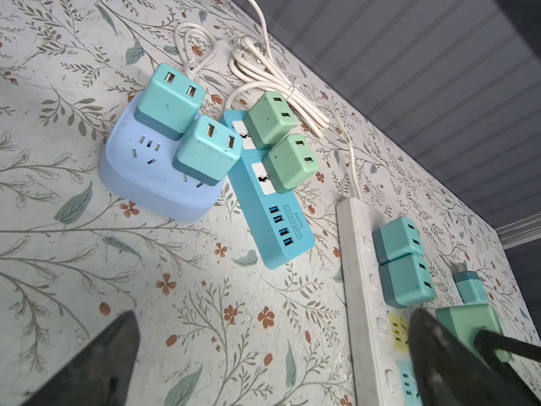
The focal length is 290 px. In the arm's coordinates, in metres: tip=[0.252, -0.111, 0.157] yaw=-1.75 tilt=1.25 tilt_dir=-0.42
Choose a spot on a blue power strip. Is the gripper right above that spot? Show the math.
Blue power strip: at (274, 215)
Spot straight below the gripper: (134, 379)
Gap right in the picture ≈ 0.085 m
Gap up in the picture ≈ 0.123 m
Picture right, in the arm's axes = (cos(yaw), sin(yaw)) = (cos(-1.75), sin(-1.75)) = (-0.178, -0.984)
Picture up, in the arm's axes = (-sin(yaw), cos(yaw)) = (0.984, -0.178)
Move = gap right * picture right + gap up * picture up = 0.085 * (-0.178, -0.984) + 0.123 * (0.984, -0.178) = (0.106, -0.106) m
Target = tip + move = (0.252, -0.111) + (0.106, -0.106) = (0.358, -0.217) m
Distance to move = sqrt(0.106^2 + (-0.106)^2) = 0.150 m
Lined up (within 0.02 m)? 0.150 >= 0.02, so no
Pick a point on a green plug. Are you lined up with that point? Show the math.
Green plug: at (291, 163)
Spot straight below the gripper: (134, 379)
Gap right in the picture ≈ 0.080 m
Gap up in the picture ≈ 0.157 m
Picture right, in the arm's axes = (cos(yaw), sin(yaw)) = (cos(-1.75), sin(-1.75)) = (-0.178, -0.984)
Picture up, in the arm's axes = (-sin(yaw), cos(yaw)) = (0.984, -0.178)
Move = gap right * picture right + gap up * picture up = 0.080 * (-0.178, -0.984) + 0.157 * (0.984, -0.178) = (0.140, -0.107) m
Target = tip + move = (0.252, -0.111) + (0.140, -0.107) = (0.392, -0.218) m
Distance to move = sqrt(0.140^2 + (-0.107)^2) = 0.176 m
Lined up (within 0.02 m)? 0.176 >= 0.02, so no
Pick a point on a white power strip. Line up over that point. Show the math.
White power strip: at (383, 374)
Spot straight below the gripper: (134, 379)
Gap right in the picture ≈ 0.210 m
Gap up in the picture ≈ 0.012 m
Picture right, in the arm's axes = (cos(yaw), sin(yaw)) = (cos(-1.75), sin(-1.75)) = (-0.178, -0.984)
Picture up, in the arm's axes = (-sin(yaw), cos(yaw)) = (0.984, -0.178)
Move = gap right * picture right + gap up * picture up = 0.210 * (-0.178, -0.984) + 0.012 * (0.984, -0.178) = (-0.026, -0.209) m
Target = tip + move = (0.252, -0.111) + (-0.026, -0.209) = (0.226, -0.320) m
Distance to move = sqrt((-0.026)^2 + (-0.209)^2) = 0.211 m
Lined up before moving (within 0.02 m)? 0.211 >= 0.02, so no
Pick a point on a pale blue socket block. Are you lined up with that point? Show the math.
Pale blue socket block: at (398, 242)
Spot straight below the gripper: (134, 379)
Gap right in the picture ≈ 0.235 m
Gap up in the picture ≈ 0.125 m
Picture right, in the arm's axes = (cos(yaw), sin(yaw)) = (cos(-1.75), sin(-1.75)) = (-0.178, -0.984)
Picture up, in the arm's axes = (-sin(yaw), cos(yaw)) = (0.984, -0.178)
Move = gap right * picture right + gap up * picture up = 0.235 * (-0.178, -0.984) + 0.125 * (0.984, -0.178) = (0.081, -0.253) m
Target = tip + move = (0.252, -0.111) + (0.081, -0.253) = (0.333, -0.364) m
Distance to move = sqrt(0.081^2 + (-0.253)^2) = 0.266 m
Lined up (within 0.02 m)? 0.266 >= 0.02, so no
